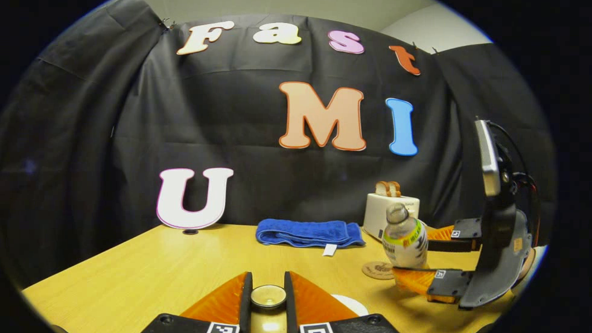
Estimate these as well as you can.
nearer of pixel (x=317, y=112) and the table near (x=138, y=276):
the table near (x=138, y=276)
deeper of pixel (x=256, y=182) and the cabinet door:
not in view
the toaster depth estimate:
0.65 meters
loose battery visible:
0
